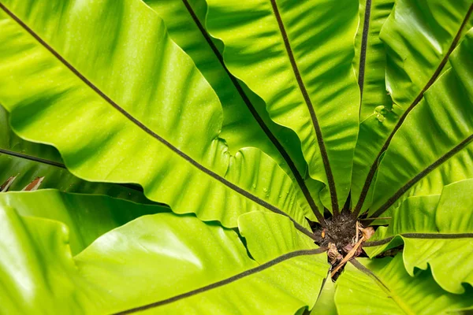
Q1. how far away is the brown debris at plant center at (341, 239) from the camera in this shot
A: 0.921 m
B: 1.901 m
A1. A

Q2. How far are the brown debris at plant center at (341, 239) and the point at (439, 239) from each other?
A: 0.339 m
B: 0.180 m
C: 0.095 m
D: 0.637 m
A2. B

Q3. I'd like the distance from the camera to the point at (176, 120).
A: 0.766 m
B: 0.538 m
C: 0.378 m
D: 0.265 m
A3. A

Q4. Tell me the distance from the viewpoint to the point at (472, 36).
A: 0.759 m
B: 1.439 m
A4. A

Q5. Can you tell how far the point at (439, 239) is from the camera?
A: 0.351 m
B: 0.769 m
A5. B

Q6. What distance is the point at (407, 42) from the camera at?
A: 0.561 m
B: 0.841 m
C: 0.375 m
A6. B

Q7. What's the spatial distance between the point at (176, 120) and the point at (472, 36)?
A: 0.370 m
B: 0.768 m
A7. A

